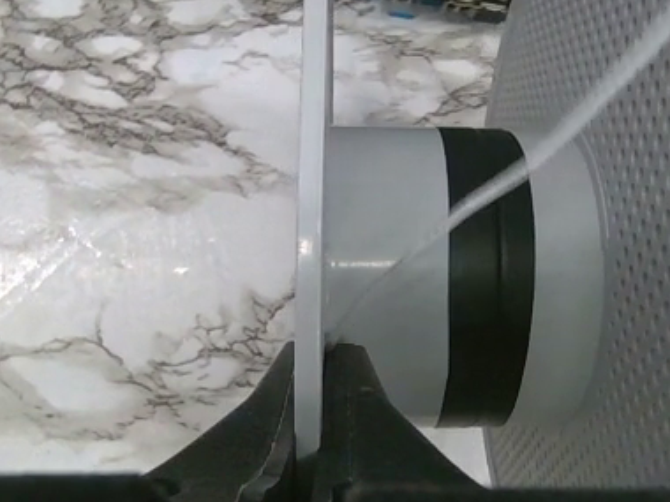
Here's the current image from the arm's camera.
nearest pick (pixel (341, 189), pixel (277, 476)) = pixel (277, 476)
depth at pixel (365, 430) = 9.4 centimetres
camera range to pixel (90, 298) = 29.2 centimetres
